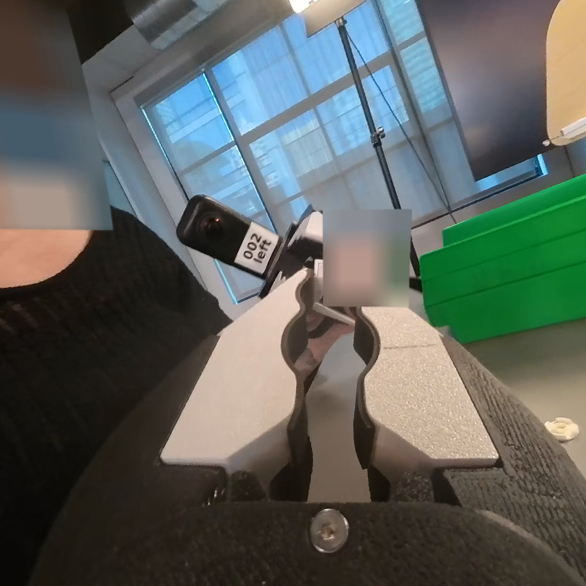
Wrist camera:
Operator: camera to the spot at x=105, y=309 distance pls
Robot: approx. 0.30 metres
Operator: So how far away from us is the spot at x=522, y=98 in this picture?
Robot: approx. 1.24 metres
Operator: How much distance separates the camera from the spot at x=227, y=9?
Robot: approx. 2.67 metres
